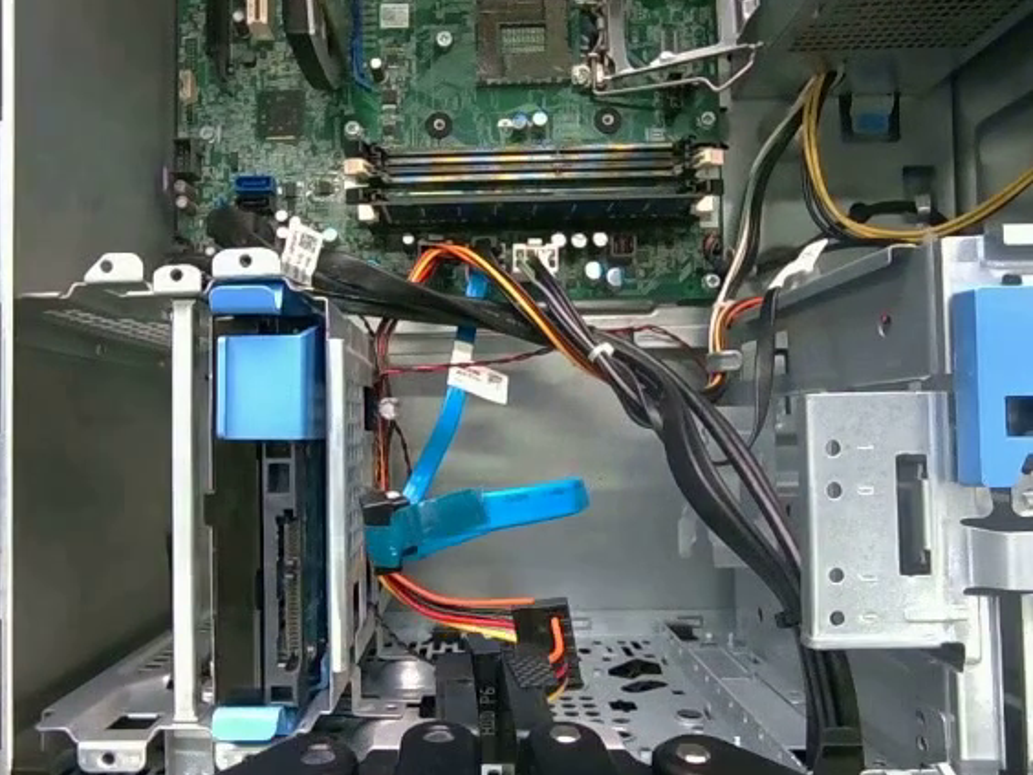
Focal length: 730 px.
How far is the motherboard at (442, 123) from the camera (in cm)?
32.8
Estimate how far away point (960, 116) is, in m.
0.319
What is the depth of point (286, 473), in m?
0.190
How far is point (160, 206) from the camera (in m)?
0.309
